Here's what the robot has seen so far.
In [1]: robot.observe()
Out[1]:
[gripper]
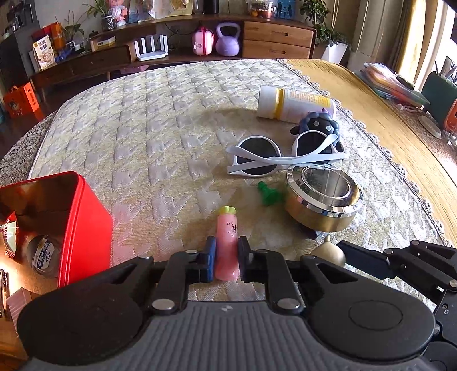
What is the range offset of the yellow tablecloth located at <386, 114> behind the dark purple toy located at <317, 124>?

12.2 cm

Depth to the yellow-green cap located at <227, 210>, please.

16.9 cm

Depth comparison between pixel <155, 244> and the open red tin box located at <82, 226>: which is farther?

Pixel <155, 244>

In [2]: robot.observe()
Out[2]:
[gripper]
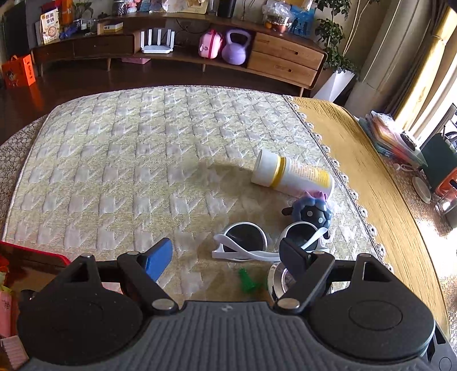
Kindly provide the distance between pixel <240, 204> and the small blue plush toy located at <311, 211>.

8.5 cm

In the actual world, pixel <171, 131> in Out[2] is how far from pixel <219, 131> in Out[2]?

7.5 cm

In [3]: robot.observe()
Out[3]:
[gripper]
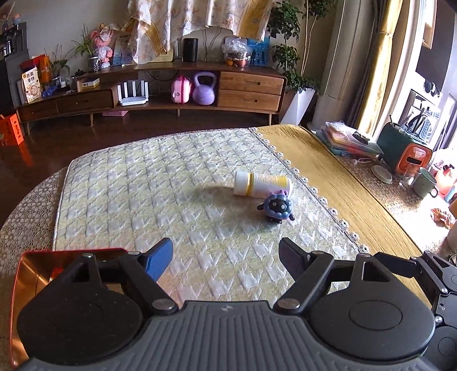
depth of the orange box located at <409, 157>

48.7 cm

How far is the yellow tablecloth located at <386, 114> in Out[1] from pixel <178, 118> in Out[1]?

40.5 cm

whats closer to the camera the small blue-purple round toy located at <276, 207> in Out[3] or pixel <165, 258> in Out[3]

Pixel <165, 258> in Out[3]

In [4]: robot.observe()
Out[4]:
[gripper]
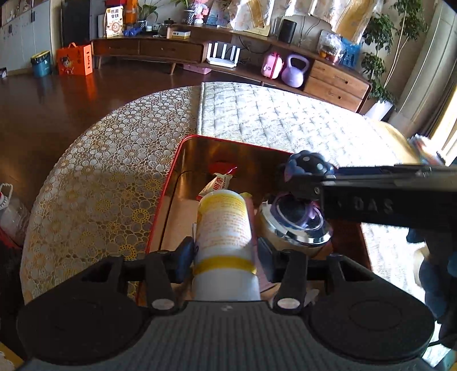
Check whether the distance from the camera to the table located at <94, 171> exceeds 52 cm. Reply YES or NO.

NO

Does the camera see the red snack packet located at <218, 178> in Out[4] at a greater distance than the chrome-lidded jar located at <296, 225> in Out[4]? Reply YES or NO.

YES

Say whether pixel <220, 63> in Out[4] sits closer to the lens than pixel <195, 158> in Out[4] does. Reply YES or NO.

NO

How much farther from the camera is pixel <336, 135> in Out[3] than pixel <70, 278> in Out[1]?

50.0 cm

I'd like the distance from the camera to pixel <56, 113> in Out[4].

109.7 cm

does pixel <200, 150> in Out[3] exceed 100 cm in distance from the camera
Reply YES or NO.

NO

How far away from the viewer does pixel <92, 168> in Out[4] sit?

24.2 cm

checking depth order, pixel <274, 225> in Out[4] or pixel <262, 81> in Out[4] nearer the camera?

Pixel <274, 225> in Out[4]

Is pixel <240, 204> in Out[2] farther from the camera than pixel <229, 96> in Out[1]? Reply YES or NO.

NO

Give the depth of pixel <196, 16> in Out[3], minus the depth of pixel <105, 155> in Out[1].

99.2 cm

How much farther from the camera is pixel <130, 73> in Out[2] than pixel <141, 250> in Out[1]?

119.1 cm

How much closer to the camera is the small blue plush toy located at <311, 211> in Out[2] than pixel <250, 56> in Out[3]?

127.0 cm

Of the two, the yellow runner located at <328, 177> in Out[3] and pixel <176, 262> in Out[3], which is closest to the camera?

Pixel <176, 262> in Out[3]

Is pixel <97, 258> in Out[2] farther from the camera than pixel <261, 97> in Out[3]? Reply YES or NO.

NO

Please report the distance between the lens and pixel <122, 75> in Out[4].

152.9 cm

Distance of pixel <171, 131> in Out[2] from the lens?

31.1 cm

